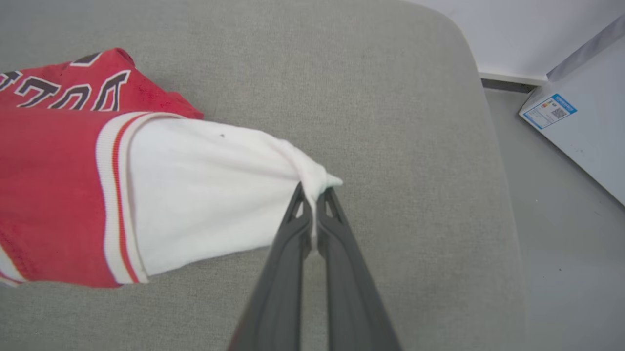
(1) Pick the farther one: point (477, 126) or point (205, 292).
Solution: point (477, 126)
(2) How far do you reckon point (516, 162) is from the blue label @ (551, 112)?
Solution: approximately 6.4 inches
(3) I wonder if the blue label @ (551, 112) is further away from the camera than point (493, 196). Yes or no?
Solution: yes
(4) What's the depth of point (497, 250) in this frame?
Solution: approximately 9.5 inches
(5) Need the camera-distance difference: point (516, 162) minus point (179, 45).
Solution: approximately 15.2 inches
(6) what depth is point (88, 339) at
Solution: approximately 7.3 inches
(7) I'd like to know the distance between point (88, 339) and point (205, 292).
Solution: approximately 4.1 inches
